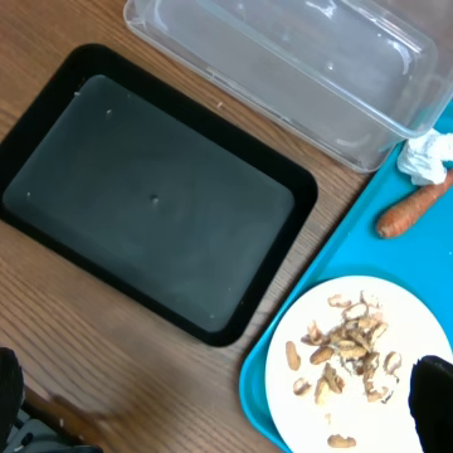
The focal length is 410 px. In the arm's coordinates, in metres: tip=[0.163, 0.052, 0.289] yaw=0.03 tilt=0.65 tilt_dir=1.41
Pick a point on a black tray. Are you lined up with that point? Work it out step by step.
Black tray: pixel (122, 175)
Where the gripper would land if lowered straight down: (169, 320)
Offset right in the picture ≈ -0.050 m
Offset up in the picture ≈ 0.138 m
Picture right, in the arm's axes = (cos(yaw), sin(yaw)) = (cos(0.03), sin(0.03)) = (1.000, 0.030)
Picture up, in the arm's axes = (-sin(yaw), cos(yaw)) = (-0.030, 1.000)
Move = offset right * picture right + offset up * picture up = -0.050 * (1.000, 0.030) + 0.138 * (-0.030, 1.000) = (-0.054, 0.137) m
Target = tip + move = (0.163, 0.052) + (-0.054, 0.137) = (0.109, 0.189) m
Length of the move = sqrt((-0.054)^2 + 0.137^2) = 0.147 m
Lined up (within 0.02 m)? 0.147 >= 0.02, so no
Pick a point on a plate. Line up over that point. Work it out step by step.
Plate: pixel (380, 423)
Where the gripper would land if lowered straight down: (169, 320)
Offset right in the picture ≈ 0.200 m
Offset up in the picture ≈ -0.094 m
Picture right, in the arm's axes = (cos(yaw), sin(yaw)) = (cos(0.03), sin(0.03)) = (1.000, 0.030)
Picture up, in the arm's axes = (-sin(yaw), cos(yaw)) = (-0.030, 1.000)
Move = offset right * picture right + offset up * picture up = 0.200 * (1.000, 0.030) + (-0.094) * (-0.030, 1.000) = (0.203, -0.088) m
Target = tip + move = (0.163, 0.052) + (0.203, -0.088) = (0.366, -0.036) m
Length of the move = sqrt(0.203^2 + (-0.088)^2) = 0.221 m
Lined up already (within 0.02 m)? 0.221 >= 0.02, so no
